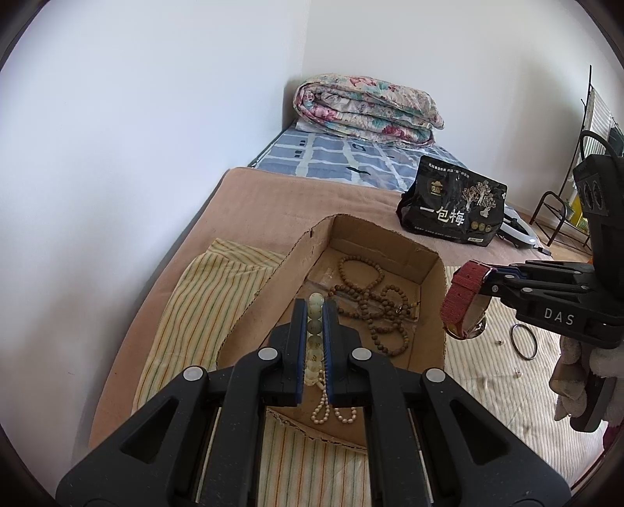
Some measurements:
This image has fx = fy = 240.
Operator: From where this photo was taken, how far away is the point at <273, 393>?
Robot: Around 6.1 centimetres.
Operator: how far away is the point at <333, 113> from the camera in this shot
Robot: I'd say 98.8 centimetres.
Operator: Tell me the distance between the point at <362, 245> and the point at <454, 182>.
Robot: 24.6 centimetres or so.
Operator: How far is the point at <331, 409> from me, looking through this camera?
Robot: Its depth is about 18.2 centimetres.
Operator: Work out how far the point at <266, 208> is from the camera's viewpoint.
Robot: Maybe 44.1 centimetres.
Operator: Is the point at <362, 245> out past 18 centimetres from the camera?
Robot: Yes.
